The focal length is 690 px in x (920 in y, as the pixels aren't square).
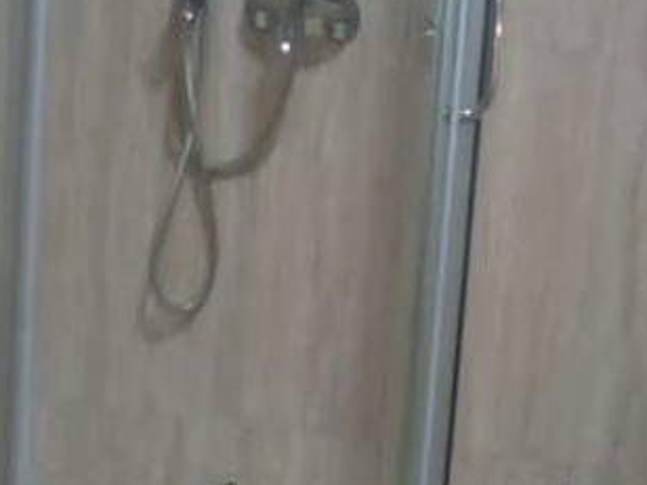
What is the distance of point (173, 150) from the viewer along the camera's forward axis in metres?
1.26

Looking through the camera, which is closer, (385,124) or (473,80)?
(473,80)

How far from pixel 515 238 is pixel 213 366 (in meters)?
0.58

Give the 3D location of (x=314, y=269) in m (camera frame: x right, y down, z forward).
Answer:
(-0.013, 0.037, 1.256)

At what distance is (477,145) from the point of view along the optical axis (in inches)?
34.66

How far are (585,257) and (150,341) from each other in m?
0.81

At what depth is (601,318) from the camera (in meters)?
1.25

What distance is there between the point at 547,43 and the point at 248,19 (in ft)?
1.80

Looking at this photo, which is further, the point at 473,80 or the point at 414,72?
the point at 414,72

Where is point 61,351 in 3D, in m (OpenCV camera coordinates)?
(-0.463, 0.146, 1.253)

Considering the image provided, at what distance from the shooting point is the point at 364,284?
1.26 metres

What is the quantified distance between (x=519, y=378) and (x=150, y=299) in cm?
68.5

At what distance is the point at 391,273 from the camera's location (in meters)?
1.25

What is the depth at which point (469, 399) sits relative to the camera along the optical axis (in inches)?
48.97

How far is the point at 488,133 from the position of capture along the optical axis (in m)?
1.24

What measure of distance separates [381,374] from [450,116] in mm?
486

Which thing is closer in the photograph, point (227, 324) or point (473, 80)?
point (473, 80)

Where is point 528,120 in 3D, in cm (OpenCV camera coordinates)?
(38.3, -17.0, 125.9)

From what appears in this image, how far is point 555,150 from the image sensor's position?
125.9 cm

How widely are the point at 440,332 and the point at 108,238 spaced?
0.66 metres

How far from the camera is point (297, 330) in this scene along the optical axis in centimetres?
125.5
